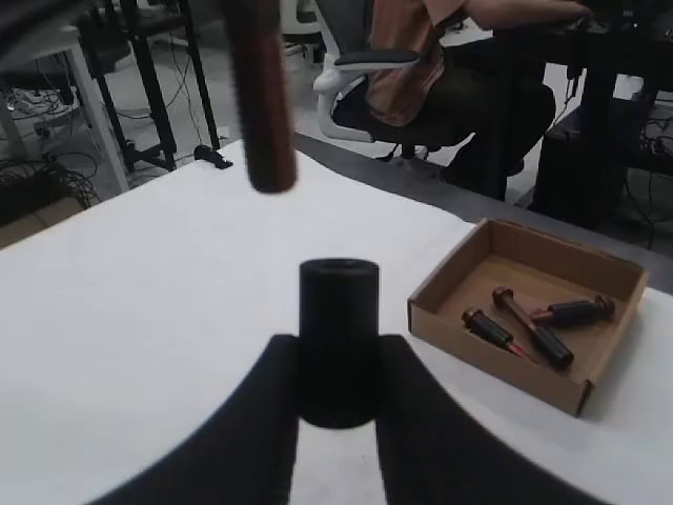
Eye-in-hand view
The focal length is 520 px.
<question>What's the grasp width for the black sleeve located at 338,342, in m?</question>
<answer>0.018 m</answer>
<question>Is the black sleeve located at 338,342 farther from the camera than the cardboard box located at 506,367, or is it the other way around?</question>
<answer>The cardboard box</answer>
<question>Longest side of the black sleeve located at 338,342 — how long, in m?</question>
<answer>0.037 m</answer>
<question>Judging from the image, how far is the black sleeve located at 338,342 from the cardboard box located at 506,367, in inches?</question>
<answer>13.2 in</answer>
